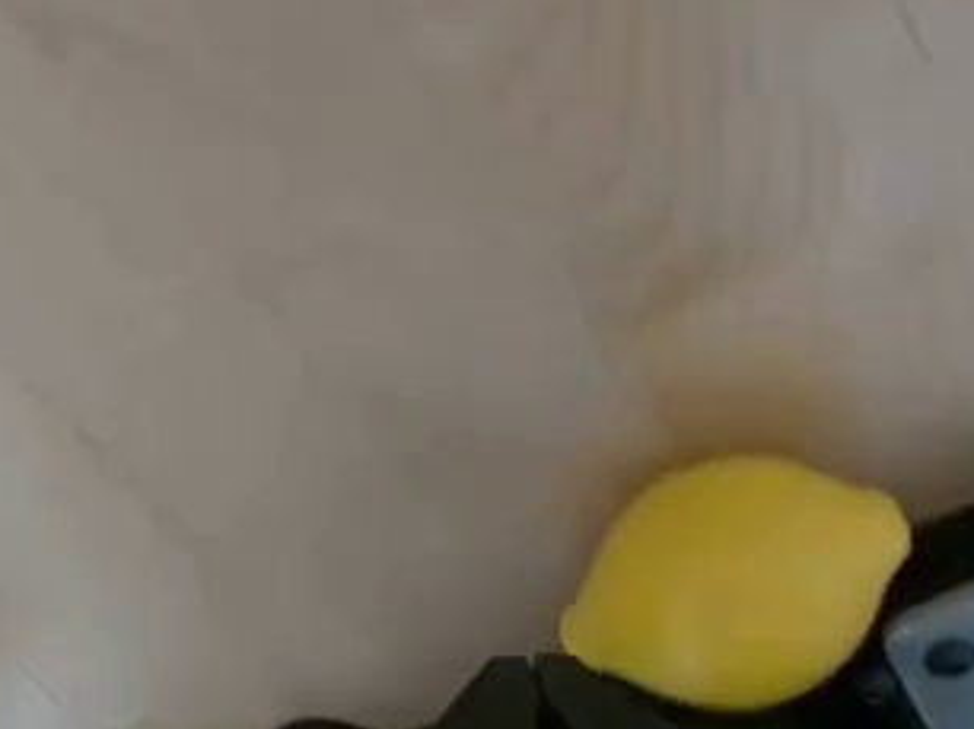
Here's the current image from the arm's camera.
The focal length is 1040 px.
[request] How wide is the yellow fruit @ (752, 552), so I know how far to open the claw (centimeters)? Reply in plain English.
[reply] I'd put it at 5 centimetres.
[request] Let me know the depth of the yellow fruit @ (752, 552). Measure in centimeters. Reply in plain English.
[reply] Maybe 18 centimetres.
